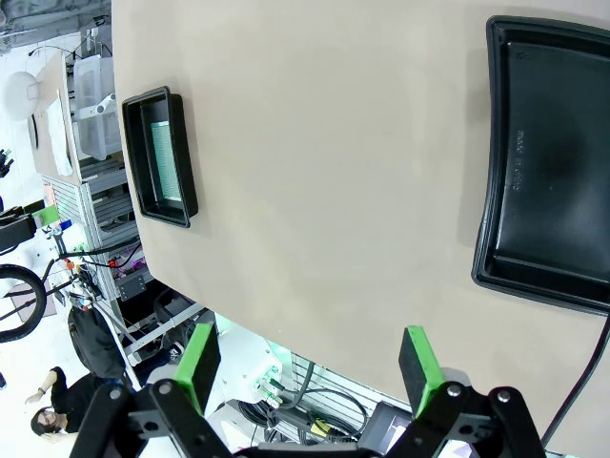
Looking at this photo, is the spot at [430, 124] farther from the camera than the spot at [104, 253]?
no

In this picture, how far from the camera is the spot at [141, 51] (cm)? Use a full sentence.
From the lens, the spot at [141, 51] is about 42.1 cm away.

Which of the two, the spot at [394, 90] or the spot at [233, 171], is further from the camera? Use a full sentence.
Comparing the spot at [394, 90] with the spot at [233, 171], the object at greater depth is the spot at [233, 171].

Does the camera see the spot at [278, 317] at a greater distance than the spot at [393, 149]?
yes

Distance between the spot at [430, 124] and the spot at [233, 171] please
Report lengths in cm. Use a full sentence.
A string stretched from the spot at [430, 124] to the spot at [233, 171] would measure 23.3 cm.

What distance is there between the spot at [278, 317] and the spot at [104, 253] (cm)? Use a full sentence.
The distance separating the spot at [278, 317] and the spot at [104, 253] is roughly 134.5 cm.

